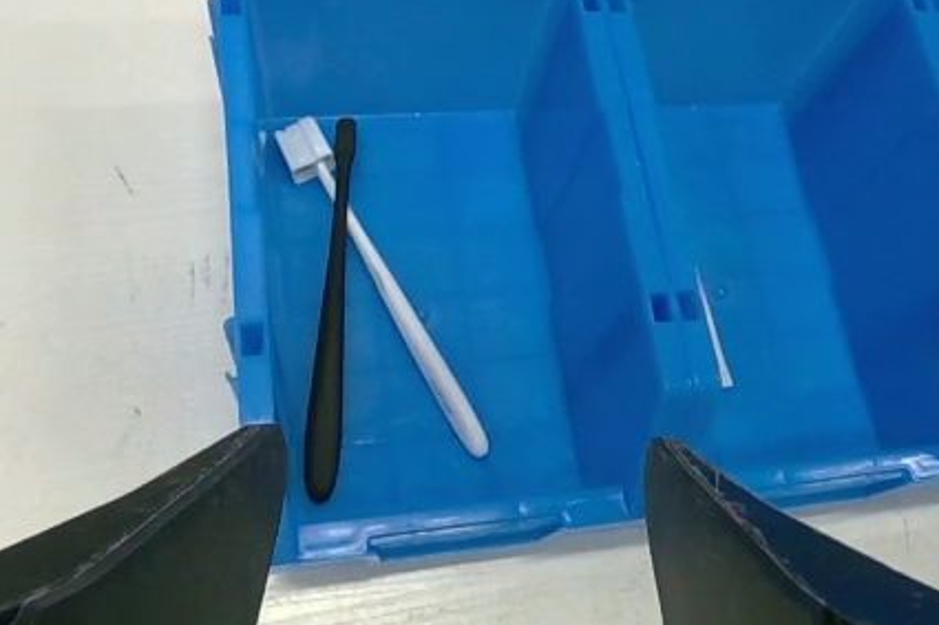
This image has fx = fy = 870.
how much further forward from the jaw tips to the black toothbrush near (325, 396)
=> 13.9 cm
How far forward must the end effector still travel before its fingertips draw level with the white toothbrush near (306, 149)?
=> 25.1 cm
Tell me which way, left or right, the TCP should go for the white toothbrush near (306, 149).
=> Left
